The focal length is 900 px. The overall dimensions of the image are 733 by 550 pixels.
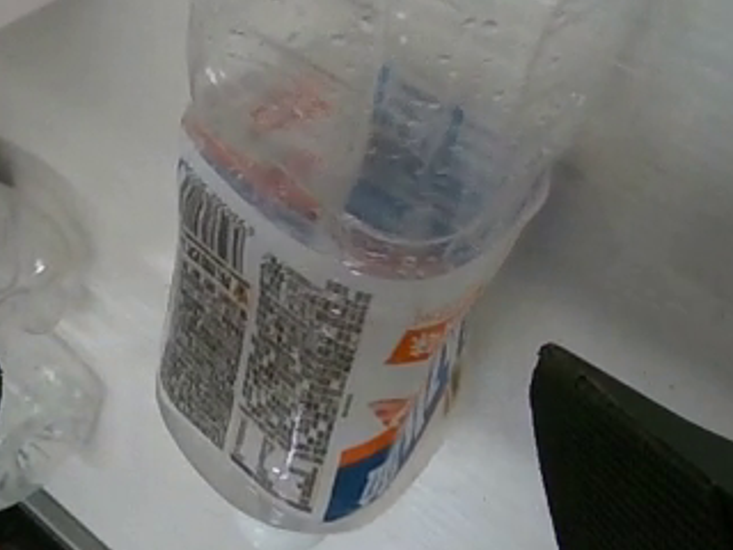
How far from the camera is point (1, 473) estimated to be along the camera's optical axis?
34.0 cm

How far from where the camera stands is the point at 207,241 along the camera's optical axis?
0.548 feet

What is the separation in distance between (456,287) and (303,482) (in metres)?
0.06

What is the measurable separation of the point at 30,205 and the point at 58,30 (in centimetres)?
6.8

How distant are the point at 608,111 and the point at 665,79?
1.3 cm

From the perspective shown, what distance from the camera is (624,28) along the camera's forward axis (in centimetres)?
16.6

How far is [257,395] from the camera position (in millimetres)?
178

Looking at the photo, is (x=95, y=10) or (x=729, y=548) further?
(x=95, y=10)

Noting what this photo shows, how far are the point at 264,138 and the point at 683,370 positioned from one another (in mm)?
106

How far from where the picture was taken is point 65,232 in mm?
318

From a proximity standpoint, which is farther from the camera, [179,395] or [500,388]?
[500,388]

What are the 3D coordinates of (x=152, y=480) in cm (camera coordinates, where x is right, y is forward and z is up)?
(-8.9, 36.8, -8.5)

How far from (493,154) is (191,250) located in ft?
0.21

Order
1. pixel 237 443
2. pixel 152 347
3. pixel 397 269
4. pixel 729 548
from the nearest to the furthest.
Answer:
1. pixel 729 548
2. pixel 397 269
3. pixel 237 443
4. pixel 152 347

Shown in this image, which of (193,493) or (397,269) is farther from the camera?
(193,493)

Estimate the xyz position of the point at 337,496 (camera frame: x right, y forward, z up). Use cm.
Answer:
(-0.6, 18.5, -4.5)

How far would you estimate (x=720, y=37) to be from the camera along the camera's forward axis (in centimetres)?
16.1

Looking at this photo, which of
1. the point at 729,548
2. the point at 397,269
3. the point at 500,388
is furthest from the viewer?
the point at 500,388

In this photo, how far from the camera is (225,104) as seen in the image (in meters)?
0.16

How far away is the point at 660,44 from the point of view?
6.59 inches

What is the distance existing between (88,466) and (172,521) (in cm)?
5.3

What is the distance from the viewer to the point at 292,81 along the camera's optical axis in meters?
0.15

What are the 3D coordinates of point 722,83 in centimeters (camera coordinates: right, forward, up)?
(6.4, 16.5, 3.4)
